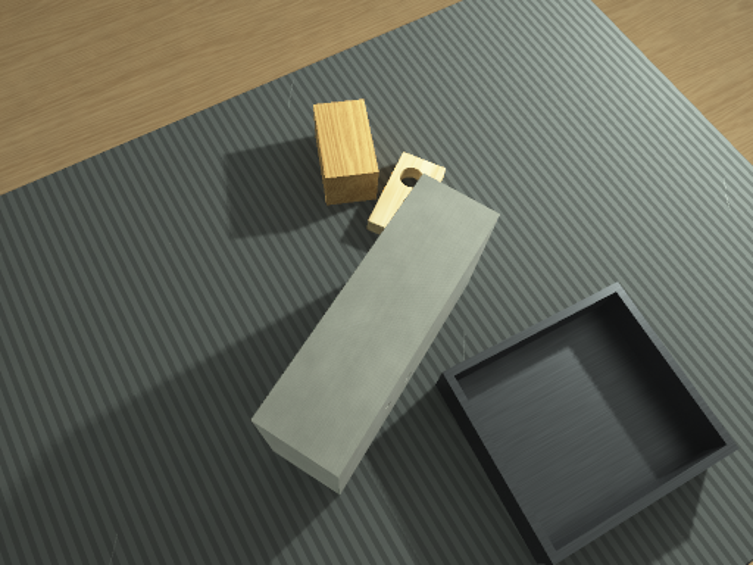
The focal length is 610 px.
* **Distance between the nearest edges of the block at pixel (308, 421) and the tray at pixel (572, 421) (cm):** 2.1 cm
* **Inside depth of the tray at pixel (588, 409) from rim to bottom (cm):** 3.4 cm
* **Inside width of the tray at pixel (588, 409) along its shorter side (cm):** 14.7 cm
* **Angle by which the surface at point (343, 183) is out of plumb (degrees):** 2 degrees
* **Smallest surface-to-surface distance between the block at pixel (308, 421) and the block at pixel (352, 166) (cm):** 6.3 cm
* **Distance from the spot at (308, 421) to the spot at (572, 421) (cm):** 25.1 cm
